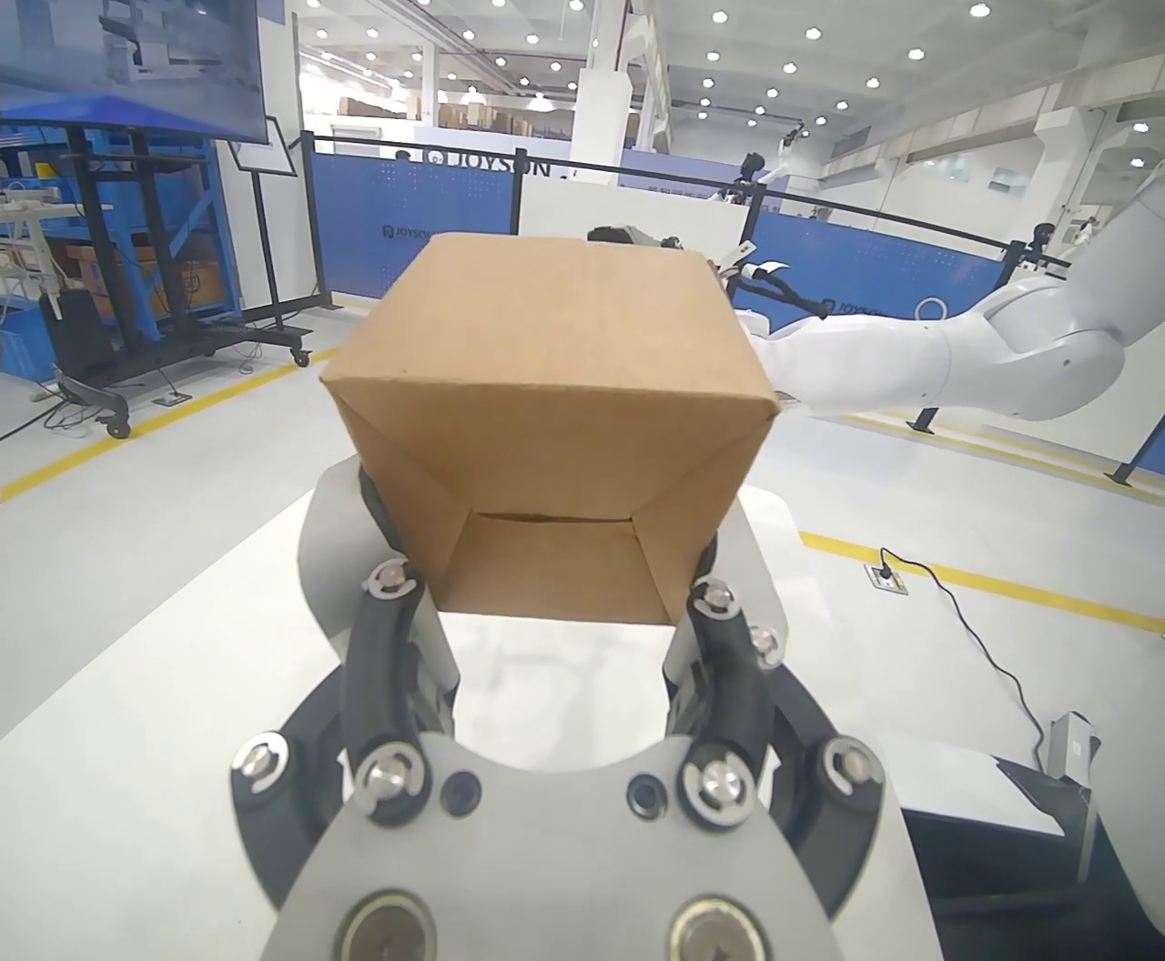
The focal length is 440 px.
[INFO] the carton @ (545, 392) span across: 8 centimeters
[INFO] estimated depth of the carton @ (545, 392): 8 centimeters
